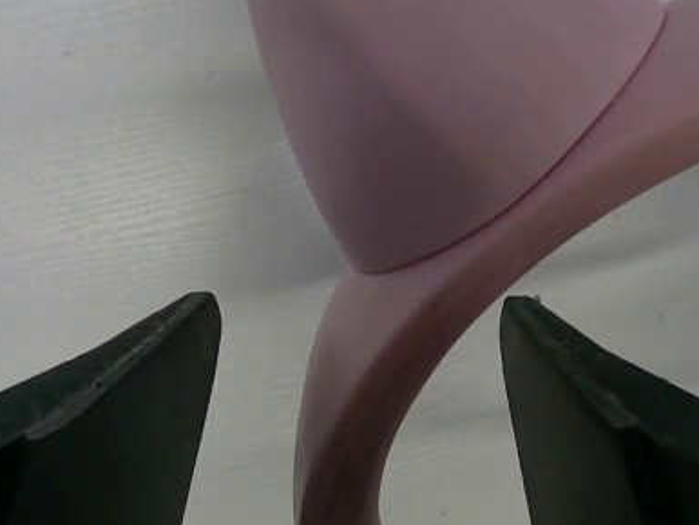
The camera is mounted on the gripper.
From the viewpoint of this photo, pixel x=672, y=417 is 8 centimeters away.
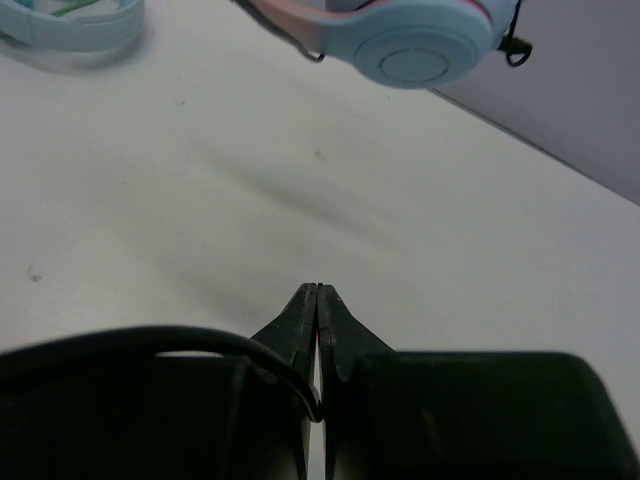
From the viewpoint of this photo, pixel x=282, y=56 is 62 centimeters away.
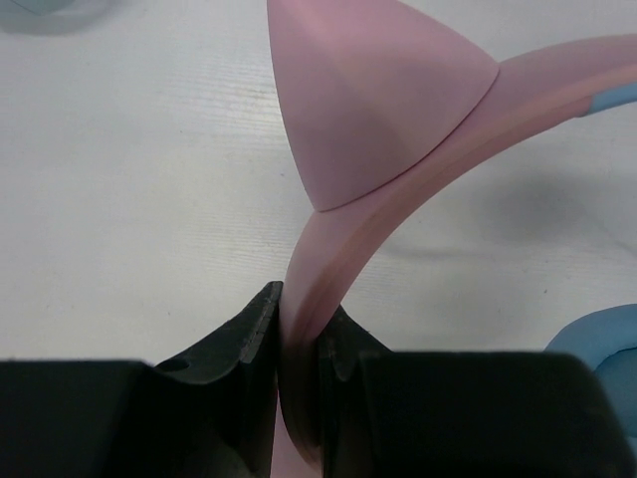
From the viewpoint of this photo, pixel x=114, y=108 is 30 centimeters away.
